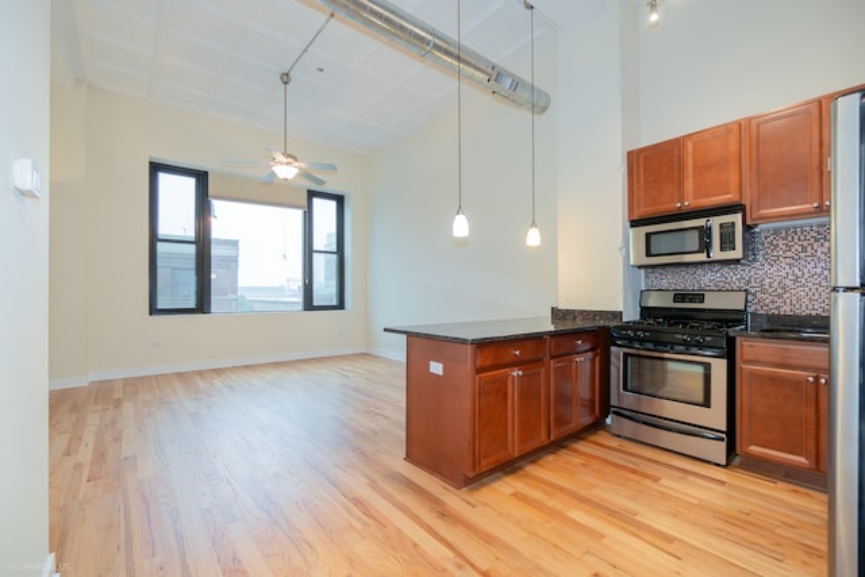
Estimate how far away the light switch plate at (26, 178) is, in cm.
127.7
